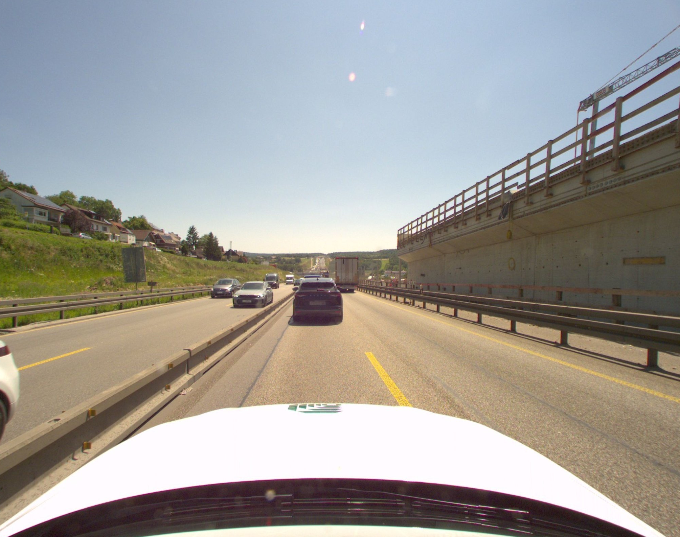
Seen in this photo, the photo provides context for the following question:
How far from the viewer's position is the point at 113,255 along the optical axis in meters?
46.4

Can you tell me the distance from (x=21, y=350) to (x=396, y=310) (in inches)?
568

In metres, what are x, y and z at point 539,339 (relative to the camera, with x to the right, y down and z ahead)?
(5.01, 1.78, 8.78)

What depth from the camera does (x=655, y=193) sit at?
31.9 feet

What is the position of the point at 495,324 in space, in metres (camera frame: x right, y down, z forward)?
(5.13, 1.88, 11.48)

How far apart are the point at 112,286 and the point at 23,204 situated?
192 ft

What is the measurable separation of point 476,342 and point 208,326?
796cm

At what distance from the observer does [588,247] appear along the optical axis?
12.5m

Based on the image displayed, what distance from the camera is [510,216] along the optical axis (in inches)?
603

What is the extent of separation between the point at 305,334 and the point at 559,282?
35.5 ft

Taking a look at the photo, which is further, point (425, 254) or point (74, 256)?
point (74, 256)

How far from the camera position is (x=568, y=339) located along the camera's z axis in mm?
8705

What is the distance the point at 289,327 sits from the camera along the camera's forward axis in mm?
10454

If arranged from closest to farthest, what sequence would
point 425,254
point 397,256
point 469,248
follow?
point 469,248, point 425,254, point 397,256

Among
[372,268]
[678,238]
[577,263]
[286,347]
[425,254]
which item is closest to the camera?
[286,347]

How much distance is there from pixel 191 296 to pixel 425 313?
18896 millimetres

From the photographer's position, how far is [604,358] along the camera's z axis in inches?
264

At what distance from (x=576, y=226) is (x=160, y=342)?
14.6m

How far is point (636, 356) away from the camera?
687cm

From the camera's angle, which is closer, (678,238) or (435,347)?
(435,347)

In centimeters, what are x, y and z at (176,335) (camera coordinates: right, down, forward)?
(-469, 188, 887)

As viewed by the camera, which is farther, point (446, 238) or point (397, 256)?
point (397, 256)

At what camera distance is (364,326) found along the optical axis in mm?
10716
